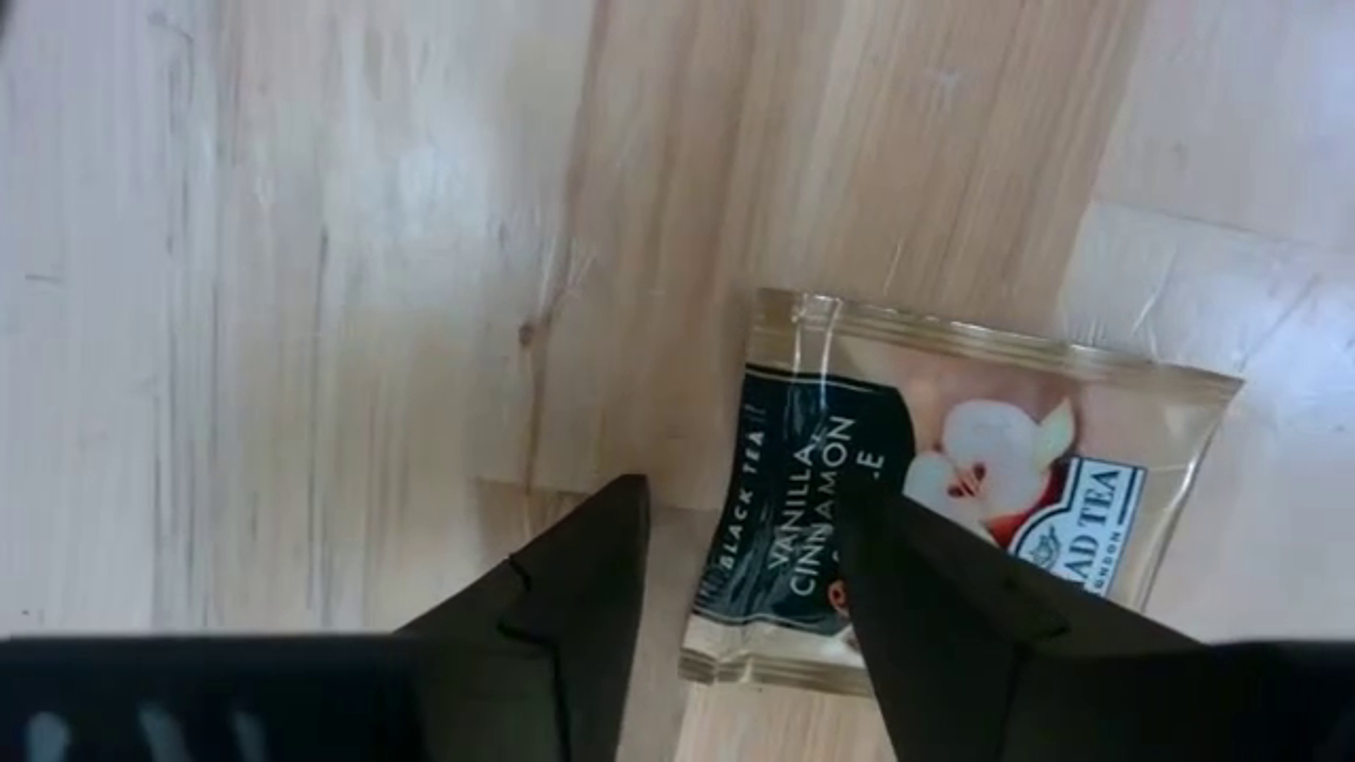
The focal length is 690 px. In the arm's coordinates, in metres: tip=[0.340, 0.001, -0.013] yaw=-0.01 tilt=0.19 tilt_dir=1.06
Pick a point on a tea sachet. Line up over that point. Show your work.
Tea sachet: at (994, 487)
Spot straight below the gripper: (745, 508)
Error right in the picture ≈ 0.037 m
Error up in the picture ≈ 0.004 m
Picture right, in the arm's axes = (cos(yaw), sin(yaw)) = (cos(-0.01), sin(-0.01)) = (1.000, -0.010)
Picture up, in the arm's axes = (-sin(yaw), cos(yaw)) = (0.010, 1.000)
Move = error right · picture right + error up · picture up = 0.037 · (1.000, -0.010) + 0.004 · (0.010, 1.000) = (0.037, 0.004) m
New position = tip + move = (0.340, 0.001) + (0.037, 0.004) = (0.377, 0.005) m
Length of the move = √(0.037² + 0.004²) = 0.037 m
Lined up to begin with (within 0.02 m)? 0.037 ≥ 0.02, so no
